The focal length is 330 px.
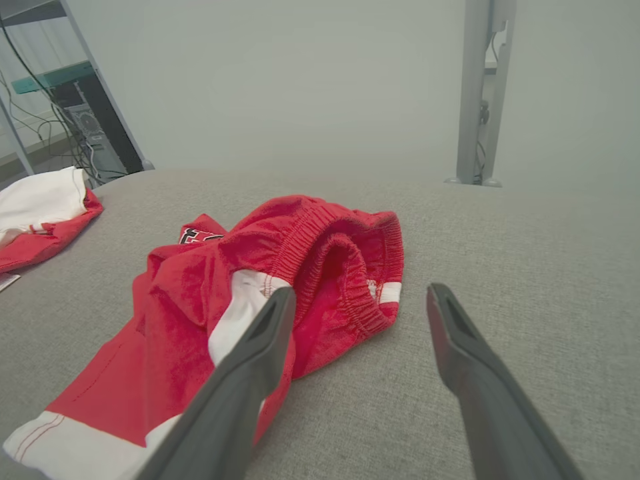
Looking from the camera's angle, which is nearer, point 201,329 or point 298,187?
point 201,329

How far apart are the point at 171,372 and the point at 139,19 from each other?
92.5 cm

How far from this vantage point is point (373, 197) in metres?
0.371

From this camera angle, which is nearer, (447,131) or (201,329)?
(201,329)

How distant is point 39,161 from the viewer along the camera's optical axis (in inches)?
80.71

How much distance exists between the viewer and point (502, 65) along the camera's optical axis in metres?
0.523

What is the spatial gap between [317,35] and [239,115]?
0.283m

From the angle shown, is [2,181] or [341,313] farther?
[2,181]

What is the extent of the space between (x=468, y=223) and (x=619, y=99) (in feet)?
1.339

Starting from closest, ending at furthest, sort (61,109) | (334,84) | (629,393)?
(629,393), (334,84), (61,109)

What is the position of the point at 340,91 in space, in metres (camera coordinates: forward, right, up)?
(0.680, 0.043, 0.298)

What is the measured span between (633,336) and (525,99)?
48.9 centimetres

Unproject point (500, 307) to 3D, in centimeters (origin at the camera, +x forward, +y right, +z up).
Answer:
(20.6, 12.1, -4.5)

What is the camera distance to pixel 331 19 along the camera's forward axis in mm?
614

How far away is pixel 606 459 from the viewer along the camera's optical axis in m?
0.126

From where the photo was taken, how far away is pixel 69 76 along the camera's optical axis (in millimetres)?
1524

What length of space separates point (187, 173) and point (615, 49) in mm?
671

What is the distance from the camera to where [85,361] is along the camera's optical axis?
0.251m

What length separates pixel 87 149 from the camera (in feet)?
5.765

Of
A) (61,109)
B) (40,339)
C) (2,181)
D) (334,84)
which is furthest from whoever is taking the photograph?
(2,181)

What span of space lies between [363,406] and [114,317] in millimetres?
220

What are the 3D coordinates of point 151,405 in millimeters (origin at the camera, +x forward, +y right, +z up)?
(169, -85, -84)

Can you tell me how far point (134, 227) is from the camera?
41.3cm
